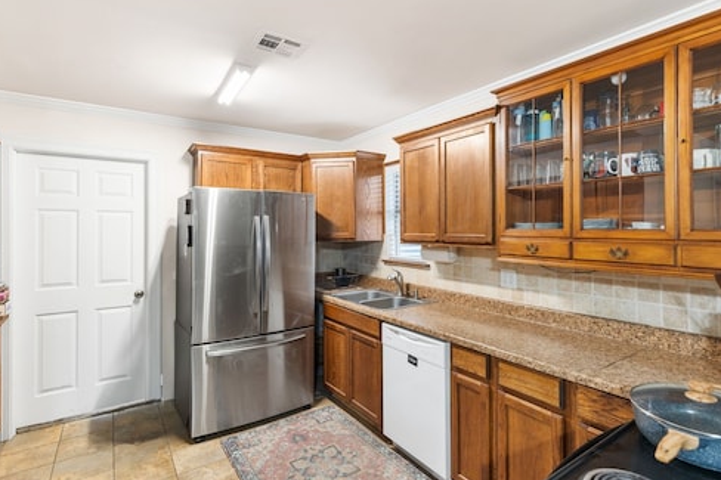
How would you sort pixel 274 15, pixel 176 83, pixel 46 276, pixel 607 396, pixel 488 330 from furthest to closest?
pixel 46 276, pixel 176 83, pixel 488 330, pixel 274 15, pixel 607 396

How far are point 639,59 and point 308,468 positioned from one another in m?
2.86

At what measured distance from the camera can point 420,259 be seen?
345cm

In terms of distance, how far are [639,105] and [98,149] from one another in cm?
376

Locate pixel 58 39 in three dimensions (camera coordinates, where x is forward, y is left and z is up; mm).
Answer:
(2202, 1561, 1052)

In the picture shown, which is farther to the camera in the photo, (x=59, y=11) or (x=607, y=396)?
(x=59, y=11)

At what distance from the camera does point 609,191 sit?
185 cm

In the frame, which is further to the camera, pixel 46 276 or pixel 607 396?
pixel 46 276

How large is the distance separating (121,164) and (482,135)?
2.96 metres

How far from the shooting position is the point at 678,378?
1.51m

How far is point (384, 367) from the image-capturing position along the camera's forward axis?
2.74 metres

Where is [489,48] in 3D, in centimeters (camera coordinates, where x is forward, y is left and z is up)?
(216, -73, 108)

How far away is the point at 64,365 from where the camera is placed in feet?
11.1

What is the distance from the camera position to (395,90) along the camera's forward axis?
2.87 metres

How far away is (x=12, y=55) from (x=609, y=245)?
338 centimetres

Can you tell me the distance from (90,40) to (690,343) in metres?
3.36

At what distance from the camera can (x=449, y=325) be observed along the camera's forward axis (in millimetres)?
2411

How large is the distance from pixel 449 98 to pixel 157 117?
249 centimetres

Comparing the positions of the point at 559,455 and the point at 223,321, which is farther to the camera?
the point at 223,321

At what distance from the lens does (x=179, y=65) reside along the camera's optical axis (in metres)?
2.49

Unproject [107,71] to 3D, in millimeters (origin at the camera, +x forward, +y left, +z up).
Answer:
(2620, 1569, 1058)

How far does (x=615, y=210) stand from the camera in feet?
5.98

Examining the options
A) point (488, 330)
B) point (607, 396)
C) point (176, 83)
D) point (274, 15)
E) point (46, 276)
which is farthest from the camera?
point (46, 276)
